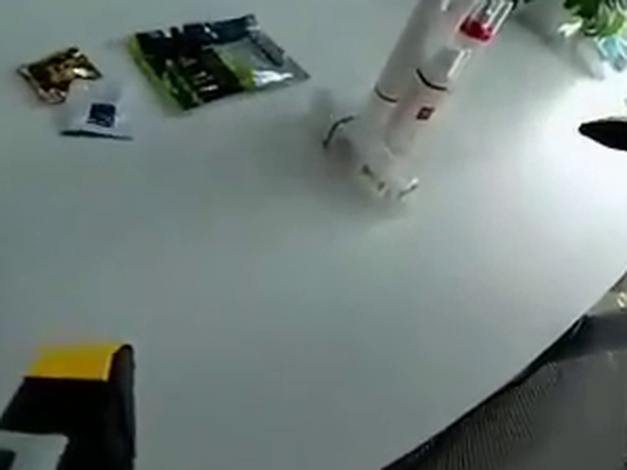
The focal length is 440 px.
* **camera depth of the spot at [343, 358]:** 27.2 centimeters.
* **estimated depth of the spot at [258, 237]:** 30.5 centimeters.
* **further back: the spot at [523, 389] or the spot at [120, 24]:** The spot at [120, 24].
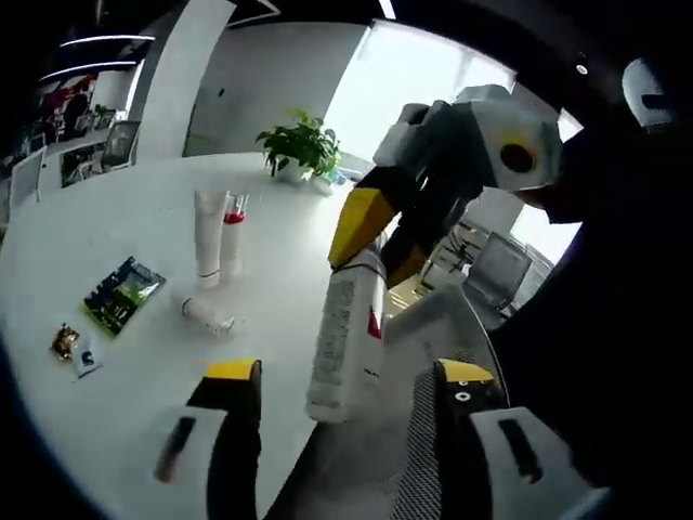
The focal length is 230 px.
* **camera depth of the spot at [523, 262]:** 151.0 centimeters.
* **estimated depth of the spot at [325, 111]:** 218.6 centimeters.
* **further back: the spot at [263, 407] or the spot at [341, 296]:** The spot at [263, 407].
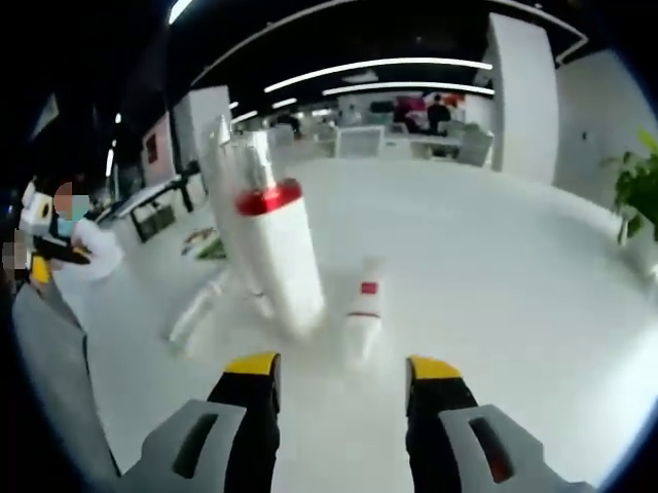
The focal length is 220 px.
* **camera depth of the spot at [483, 200]:** 41.5 centimeters.
* **estimated depth of the spot at [190, 143]:** 308.0 centimeters.
* **further back: the spot at [188, 153] or the spot at [413, 271]:** The spot at [188, 153].
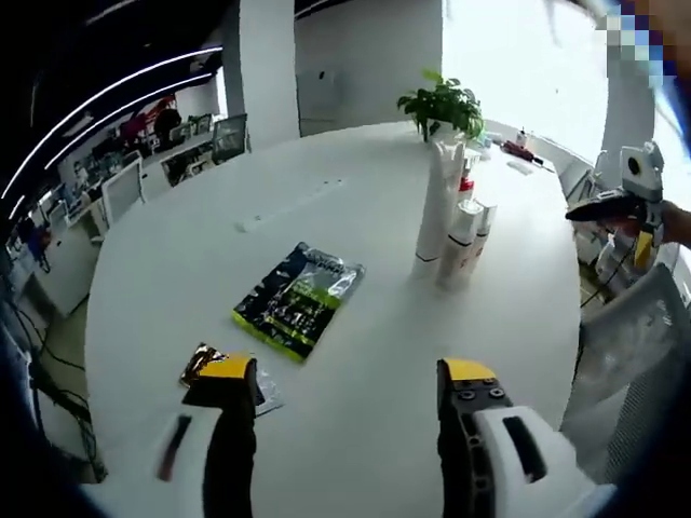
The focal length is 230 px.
* **camera depth of the spot at [527, 200]:** 50.4 centimeters.
* **estimated depth of the spot at [346, 119]:** 276.7 centimeters.
* **further back: the spot at [391, 322] or the spot at [451, 162]:** The spot at [391, 322].
